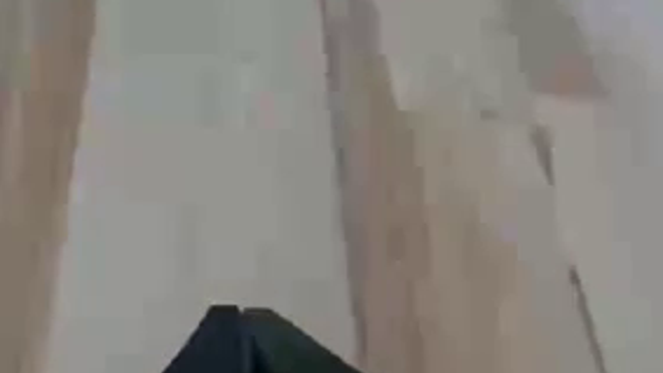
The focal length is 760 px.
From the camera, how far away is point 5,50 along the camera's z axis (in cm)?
20.3

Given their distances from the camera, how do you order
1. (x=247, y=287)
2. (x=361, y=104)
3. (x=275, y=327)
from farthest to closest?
(x=361, y=104) → (x=247, y=287) → (x=275, y=327)

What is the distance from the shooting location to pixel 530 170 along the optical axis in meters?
0.224

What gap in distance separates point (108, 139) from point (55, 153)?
1.5 centimetres

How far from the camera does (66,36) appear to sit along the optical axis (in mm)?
213

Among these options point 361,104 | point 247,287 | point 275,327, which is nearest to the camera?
point 275,327

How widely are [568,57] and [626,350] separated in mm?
105

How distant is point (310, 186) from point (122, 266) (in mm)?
55

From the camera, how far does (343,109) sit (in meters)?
0.222

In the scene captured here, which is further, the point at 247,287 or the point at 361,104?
the point at 361,104

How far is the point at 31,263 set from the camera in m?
0.164

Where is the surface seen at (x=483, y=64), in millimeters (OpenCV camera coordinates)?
(45, -37, 249)

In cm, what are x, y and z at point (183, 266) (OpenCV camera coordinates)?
(-3.5, 1.9, 17.5)

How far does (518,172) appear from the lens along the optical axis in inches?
8.75

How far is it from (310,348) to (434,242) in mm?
112

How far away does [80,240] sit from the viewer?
0.171m

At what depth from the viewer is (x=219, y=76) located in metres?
0.218

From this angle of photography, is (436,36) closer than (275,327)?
No

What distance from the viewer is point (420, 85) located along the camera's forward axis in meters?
0.235

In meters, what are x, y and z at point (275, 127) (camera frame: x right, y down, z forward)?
(-0.016, -0.016, 0.210)

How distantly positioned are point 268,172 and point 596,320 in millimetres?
87

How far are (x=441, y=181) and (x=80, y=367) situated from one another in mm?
108
